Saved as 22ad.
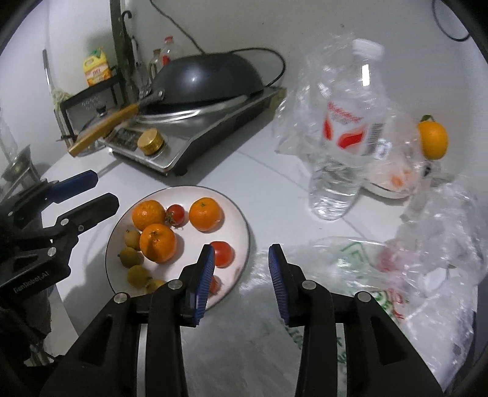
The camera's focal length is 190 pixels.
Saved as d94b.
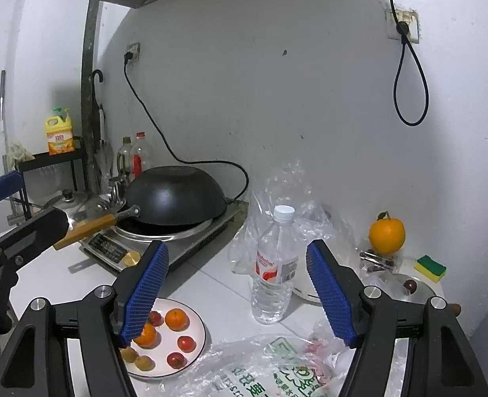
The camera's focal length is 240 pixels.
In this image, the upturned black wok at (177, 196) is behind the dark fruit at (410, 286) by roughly 25 centimetres.
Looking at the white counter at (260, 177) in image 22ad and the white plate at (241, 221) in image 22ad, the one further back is the white counter.
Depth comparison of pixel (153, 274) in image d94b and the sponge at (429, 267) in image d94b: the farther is the sponge at (429, 267) in image d94b.
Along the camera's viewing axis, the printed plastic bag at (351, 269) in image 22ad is 17 centimetres out.
